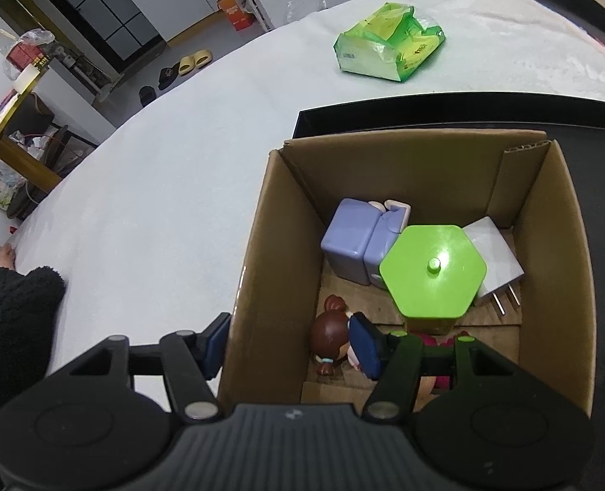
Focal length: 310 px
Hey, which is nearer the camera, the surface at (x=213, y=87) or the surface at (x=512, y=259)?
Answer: The surface at (x=512, y=259).
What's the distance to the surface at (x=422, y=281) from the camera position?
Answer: Around 5.5 inches.
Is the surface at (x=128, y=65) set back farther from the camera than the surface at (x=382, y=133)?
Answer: Yes.
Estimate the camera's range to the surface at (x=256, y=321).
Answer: Around 5.2 inches.
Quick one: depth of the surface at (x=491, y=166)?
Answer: Around 5.2 inches.
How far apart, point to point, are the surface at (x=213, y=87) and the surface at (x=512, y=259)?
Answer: Around 18.0 inches.
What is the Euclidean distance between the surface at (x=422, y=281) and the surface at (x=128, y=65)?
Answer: Around 124.9 inches.
